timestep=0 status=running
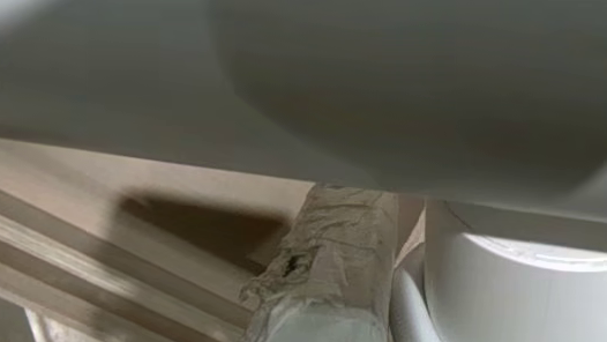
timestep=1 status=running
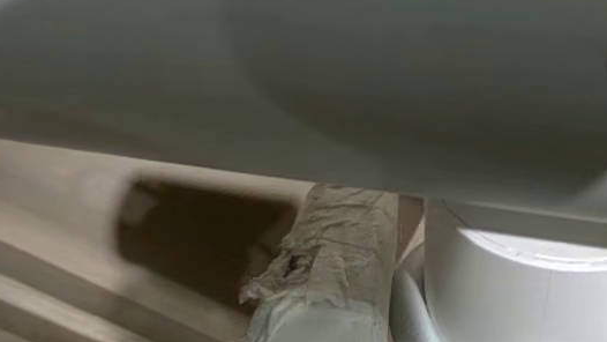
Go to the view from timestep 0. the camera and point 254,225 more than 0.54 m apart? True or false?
True

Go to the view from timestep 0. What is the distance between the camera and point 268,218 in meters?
Around 0.734 m

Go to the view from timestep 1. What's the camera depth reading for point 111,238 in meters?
Around 0.704 m

